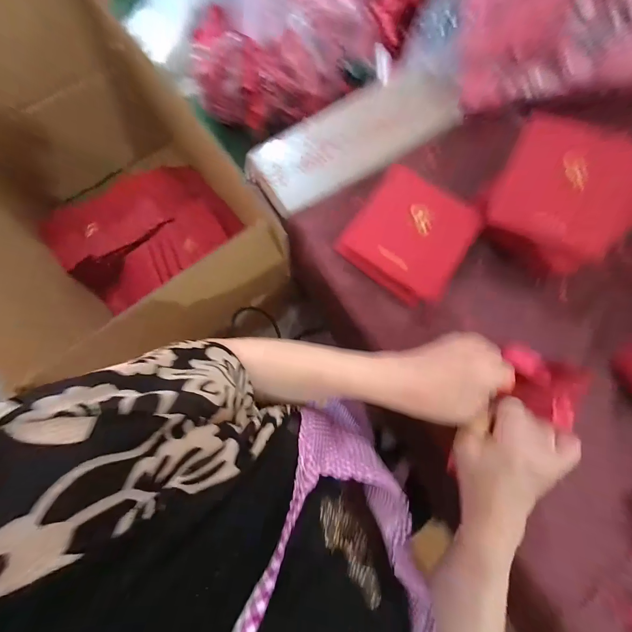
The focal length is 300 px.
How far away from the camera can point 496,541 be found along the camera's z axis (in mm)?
273

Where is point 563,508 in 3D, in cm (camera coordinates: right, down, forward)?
(33.1, 25.7, 39.6)

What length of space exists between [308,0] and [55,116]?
0.61 metres

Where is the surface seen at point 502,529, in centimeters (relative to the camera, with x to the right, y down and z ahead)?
(17.1, 19.6, 27.2)

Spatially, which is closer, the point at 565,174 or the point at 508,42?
the point at 565,174

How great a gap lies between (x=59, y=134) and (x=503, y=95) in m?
0.92

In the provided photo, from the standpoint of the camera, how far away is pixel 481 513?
27.5cm

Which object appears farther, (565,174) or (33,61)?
(33,61)

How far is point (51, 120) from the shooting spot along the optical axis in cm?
67.1

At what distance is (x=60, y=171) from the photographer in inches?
29.83

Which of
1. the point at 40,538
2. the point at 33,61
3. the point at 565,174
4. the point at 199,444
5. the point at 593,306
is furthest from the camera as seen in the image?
the point at 33,61

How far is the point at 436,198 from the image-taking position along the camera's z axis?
0.40m

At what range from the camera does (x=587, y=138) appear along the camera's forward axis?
34.8 cm

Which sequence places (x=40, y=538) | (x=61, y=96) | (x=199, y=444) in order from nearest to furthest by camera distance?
(x=40, y=538) → (x=199, y=444) → (x=61, y=96)

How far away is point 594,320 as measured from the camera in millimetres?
417

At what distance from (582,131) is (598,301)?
224 mm

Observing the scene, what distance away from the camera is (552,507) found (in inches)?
15.98

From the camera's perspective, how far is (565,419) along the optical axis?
0.908ft

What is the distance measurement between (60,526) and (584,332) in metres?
0.57

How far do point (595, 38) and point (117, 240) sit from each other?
0.96 metres

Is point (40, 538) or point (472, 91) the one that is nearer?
point (40, 538)

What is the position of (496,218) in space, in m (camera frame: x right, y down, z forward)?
(0.266, -0.144, 0.438)

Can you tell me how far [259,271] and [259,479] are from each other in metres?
0.29
